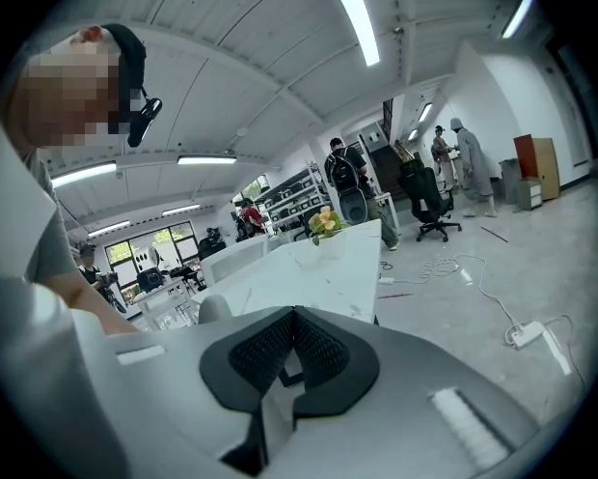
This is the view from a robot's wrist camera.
Query: Measure the straight-line distance from the office chair @ (424, 202) to pixel (275, 197). No need to be exact.
Result: Around 3.2 m
Query: depth check: pixel (299, 199) vs pixel (344, 310), which is farther
Result: Pixel (299, 199)
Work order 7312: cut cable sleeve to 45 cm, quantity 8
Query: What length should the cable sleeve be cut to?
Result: The cable sleeve should be cut to 45 cm.
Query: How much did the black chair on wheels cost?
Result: I can't tell from the photo
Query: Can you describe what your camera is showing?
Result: Beyond dark gripper jaws there is a white table with flowers by it, a black wheeled chair, cables on a pale floor, and several people around a bright room with strip lights.
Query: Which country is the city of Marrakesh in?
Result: Morocco
Query: Camera-to-pixel (178, 271) range? No need to be exact.
Result: Around 2.1 m
Query: I'd like the distance from the camera to the office chair @ (424, 202). No need to be exact.
Result: Around 1.5 m
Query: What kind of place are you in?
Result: An indoor workshop or office space
